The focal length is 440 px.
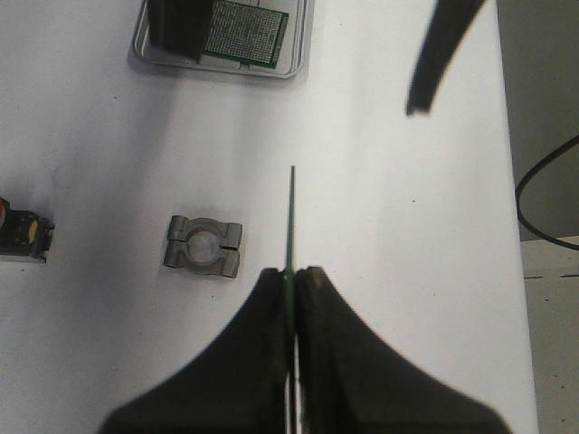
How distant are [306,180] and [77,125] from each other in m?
0.188

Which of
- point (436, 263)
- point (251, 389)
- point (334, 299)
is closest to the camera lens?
point (251, 389)

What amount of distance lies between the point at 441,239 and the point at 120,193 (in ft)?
0.809

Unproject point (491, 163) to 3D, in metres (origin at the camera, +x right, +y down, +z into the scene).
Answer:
(0.163, -0.027, 0.362)

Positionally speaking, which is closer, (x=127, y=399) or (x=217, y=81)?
(x=127, y=399)

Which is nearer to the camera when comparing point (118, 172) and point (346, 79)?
point (118, 172)

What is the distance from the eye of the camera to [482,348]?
1.026 feet

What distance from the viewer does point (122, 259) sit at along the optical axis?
32.1 cm

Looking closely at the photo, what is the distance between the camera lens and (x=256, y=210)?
340 millimetres

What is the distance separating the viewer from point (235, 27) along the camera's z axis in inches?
15.47

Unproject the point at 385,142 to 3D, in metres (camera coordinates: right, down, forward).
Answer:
(0.079, -0.045, 0.365)

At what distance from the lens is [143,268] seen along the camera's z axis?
12.59 inches

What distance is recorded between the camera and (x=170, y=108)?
0.366 m

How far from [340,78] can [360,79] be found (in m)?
0.017

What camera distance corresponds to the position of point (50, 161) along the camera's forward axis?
1.130ft

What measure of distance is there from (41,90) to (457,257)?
0.355 metres

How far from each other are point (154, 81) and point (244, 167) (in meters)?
0.109

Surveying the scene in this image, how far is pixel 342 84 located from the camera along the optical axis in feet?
1.255

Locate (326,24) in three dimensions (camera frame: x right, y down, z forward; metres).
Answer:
(0.032, -0.156, 0.403)

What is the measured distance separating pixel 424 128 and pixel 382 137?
0.123 ft

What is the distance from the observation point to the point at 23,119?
355 mm

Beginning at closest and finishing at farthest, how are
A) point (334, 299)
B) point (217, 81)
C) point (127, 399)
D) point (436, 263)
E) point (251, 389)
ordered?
point (251, 389) → point (334, 299) → point (127, 399) → point (436, 263) → point (217, 81)

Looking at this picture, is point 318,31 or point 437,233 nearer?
point 437,233
